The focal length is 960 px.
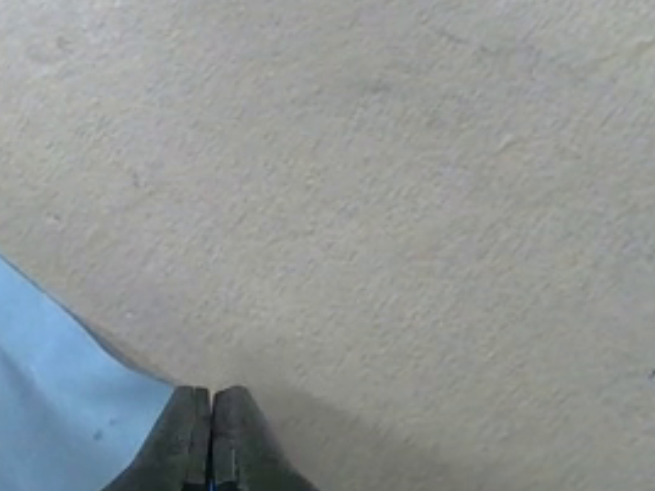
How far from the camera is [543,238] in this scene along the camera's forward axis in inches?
6.16

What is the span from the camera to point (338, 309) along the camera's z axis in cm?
15.8

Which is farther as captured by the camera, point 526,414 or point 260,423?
point 526,414

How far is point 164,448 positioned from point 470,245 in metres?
0.07

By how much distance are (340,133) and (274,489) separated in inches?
2.80

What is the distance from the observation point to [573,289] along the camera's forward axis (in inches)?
6.19

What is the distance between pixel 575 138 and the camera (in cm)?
15.5

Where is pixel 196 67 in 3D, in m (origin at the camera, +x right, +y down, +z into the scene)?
(-0.021, -0.028, 0.155)

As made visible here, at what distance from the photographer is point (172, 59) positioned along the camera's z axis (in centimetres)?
15.5

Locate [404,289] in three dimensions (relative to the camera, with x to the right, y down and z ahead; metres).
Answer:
(0.012, 0.007, 0.158)

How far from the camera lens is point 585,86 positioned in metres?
0.15

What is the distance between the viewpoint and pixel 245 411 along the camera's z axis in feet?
0.43

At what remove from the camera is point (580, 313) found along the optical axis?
0.16 m

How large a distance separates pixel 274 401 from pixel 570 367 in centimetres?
4.8

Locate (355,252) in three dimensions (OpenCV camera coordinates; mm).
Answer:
(4, 1, 157)

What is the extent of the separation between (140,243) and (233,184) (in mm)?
18

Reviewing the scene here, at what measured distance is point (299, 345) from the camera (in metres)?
0.16

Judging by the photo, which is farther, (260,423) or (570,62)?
(570,62)

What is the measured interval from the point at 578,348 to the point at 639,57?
0.05 metres

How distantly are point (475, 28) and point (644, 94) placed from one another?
0.03 metres

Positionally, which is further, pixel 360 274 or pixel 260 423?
pixel 360 274
